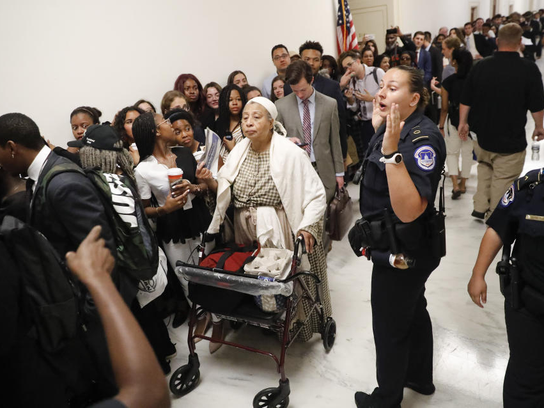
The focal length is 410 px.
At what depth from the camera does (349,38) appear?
811 cm

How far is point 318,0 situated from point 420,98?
652 cm

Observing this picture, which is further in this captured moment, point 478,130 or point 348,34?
point 348,34

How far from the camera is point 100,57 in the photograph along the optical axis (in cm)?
382

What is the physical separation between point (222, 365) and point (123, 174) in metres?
1.52

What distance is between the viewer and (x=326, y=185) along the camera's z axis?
402 centimetres

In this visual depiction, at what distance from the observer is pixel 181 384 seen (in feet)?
8.88

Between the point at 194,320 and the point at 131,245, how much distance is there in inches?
28.9

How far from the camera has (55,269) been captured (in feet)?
5.45

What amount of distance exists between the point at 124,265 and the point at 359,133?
13.8 feet

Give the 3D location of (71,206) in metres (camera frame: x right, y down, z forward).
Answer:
(-0.98, 0.01, 2.01)

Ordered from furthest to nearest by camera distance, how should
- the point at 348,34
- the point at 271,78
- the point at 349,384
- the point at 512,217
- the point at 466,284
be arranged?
the point at 348,34
the point at 271,78
the point at 466,284
the point at 349,384
the point at 512,217

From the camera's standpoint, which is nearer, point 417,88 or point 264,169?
point 417,88

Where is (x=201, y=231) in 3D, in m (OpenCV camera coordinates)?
(-0.54, 0.21, 3.13)

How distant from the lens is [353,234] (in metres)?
2.12

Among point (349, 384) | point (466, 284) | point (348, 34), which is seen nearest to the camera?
point (349, 384)

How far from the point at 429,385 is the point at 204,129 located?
306cm

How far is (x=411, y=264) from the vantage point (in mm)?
1918

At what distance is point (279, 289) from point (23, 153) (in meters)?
1.54

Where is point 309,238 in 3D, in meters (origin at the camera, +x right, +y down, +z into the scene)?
(0.24, 0.22, 2.61)

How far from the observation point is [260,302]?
8.15ft

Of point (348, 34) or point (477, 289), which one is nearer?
point (477, 289)

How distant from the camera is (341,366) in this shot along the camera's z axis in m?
2.77
